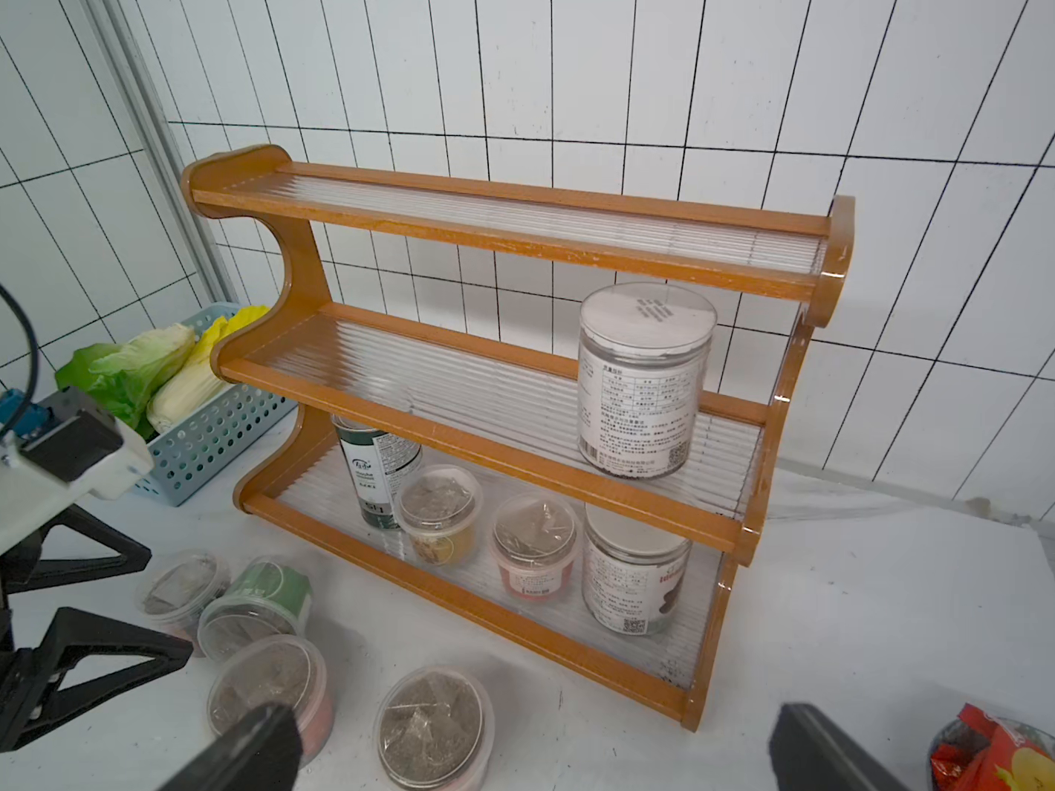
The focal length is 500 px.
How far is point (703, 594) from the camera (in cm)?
45.3
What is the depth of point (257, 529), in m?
0.54
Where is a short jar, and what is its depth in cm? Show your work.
Position in the image: (646, 323)
Edge pixels: (578, 377), (702, 382)
Span in the image = √((702 - 578)² + (382 - 377)²) = 124 px
Physical span ≈ 7.6 cm
Depth = focal length · physical span / span in the image = 500 · 7.6 / 124 = 30.6 cm
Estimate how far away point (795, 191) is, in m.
0.46
